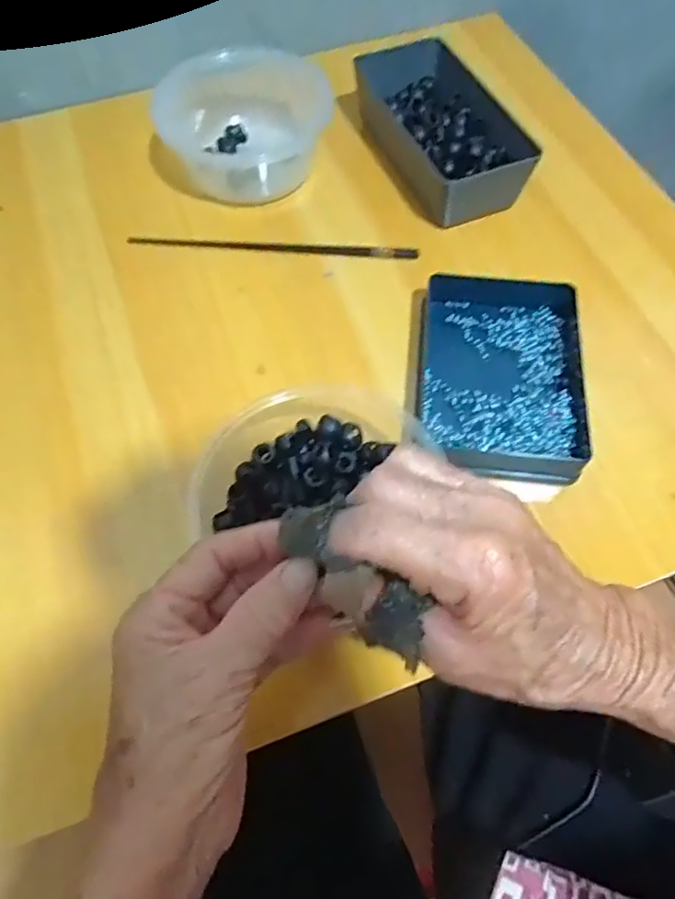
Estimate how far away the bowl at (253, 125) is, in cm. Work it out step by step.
Endpoints: (150, 116), (332, 116)
Actual span ≈ 15.7 cm
Apparent span = 332 − 150 = 182 px
Focal length ≈ 590 px
Distance from the camera = focal length × actual span ÷ apparent span = 590 × 15.7 ÷ 182 = 50.9 cm
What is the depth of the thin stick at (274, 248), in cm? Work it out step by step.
Endpoints: (126, 239), (419, 255)
Actual span ≈ 23.6 cm
Apparent span = √((419 − 126)² + (255 − 239)²) = 293 px
Distance from the camera = focal length × actual span ÷ apparent span = 590 × 23.6 ÷ 293 = 47.5 cm
